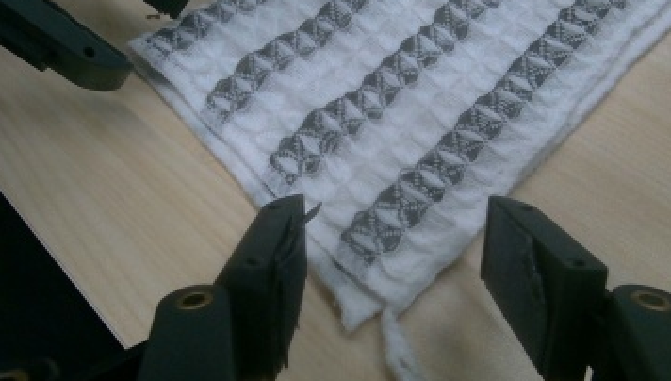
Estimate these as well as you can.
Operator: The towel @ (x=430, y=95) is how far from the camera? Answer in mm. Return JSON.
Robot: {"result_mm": 140}
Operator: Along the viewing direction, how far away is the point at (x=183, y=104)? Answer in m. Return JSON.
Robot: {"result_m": 0.147}
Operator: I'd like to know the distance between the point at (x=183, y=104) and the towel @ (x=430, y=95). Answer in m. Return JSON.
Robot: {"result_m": 0.086}
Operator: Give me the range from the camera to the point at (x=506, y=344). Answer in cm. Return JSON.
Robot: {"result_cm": 10.2}
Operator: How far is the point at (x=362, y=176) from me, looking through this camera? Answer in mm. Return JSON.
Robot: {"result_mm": 128}
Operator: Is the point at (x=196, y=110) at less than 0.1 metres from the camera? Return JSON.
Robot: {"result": false}
